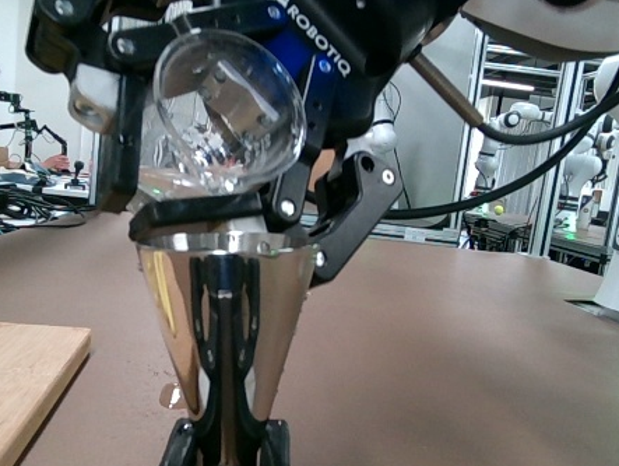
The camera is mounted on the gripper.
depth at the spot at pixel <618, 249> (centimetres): 83
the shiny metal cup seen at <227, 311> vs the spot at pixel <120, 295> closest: shiny metal cup seen at <227, 311>
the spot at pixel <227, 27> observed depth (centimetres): 18
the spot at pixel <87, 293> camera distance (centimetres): 58
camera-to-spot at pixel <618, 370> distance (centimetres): 56
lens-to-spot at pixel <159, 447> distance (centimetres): 29
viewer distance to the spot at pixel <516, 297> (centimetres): 88
